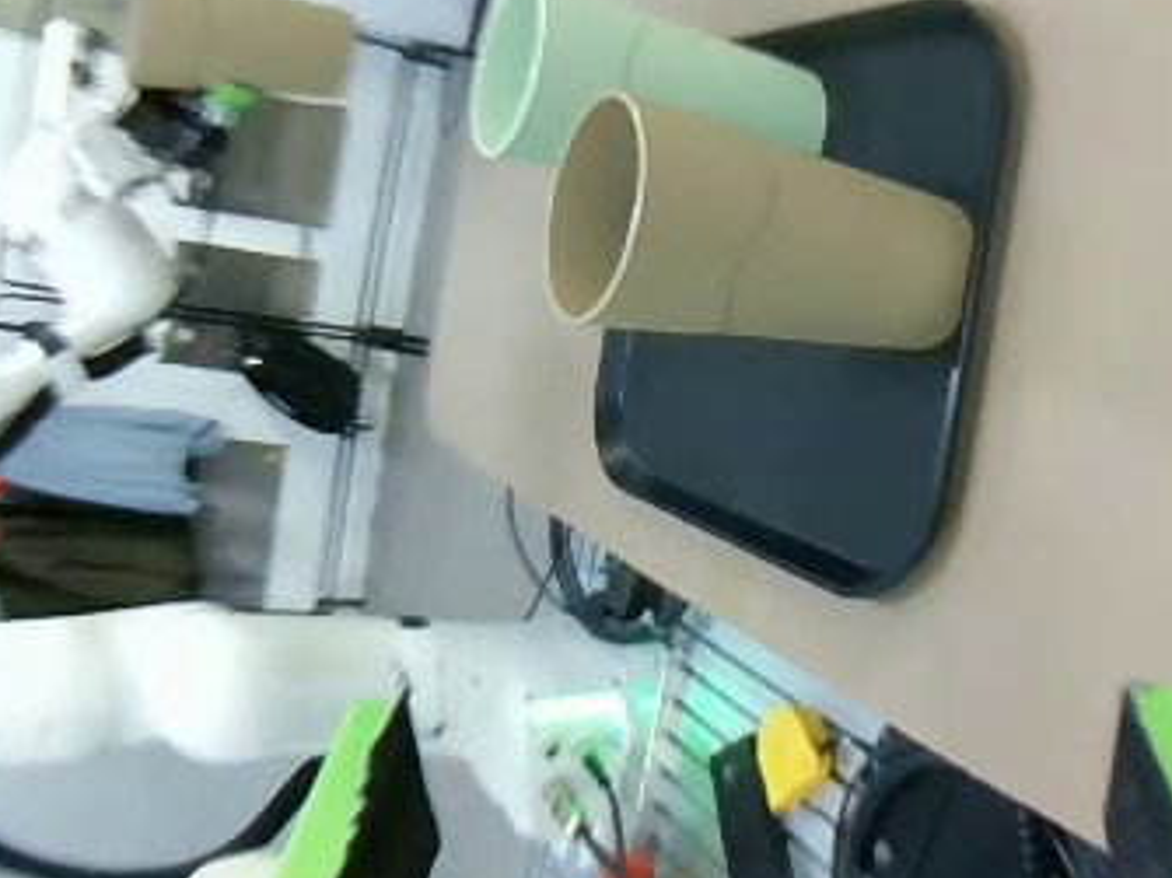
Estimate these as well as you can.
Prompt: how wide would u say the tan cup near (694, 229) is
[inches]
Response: 2.7 in.

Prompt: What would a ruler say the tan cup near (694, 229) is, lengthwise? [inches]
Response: 6.6 in.

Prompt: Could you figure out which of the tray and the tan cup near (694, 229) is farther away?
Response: The tray.

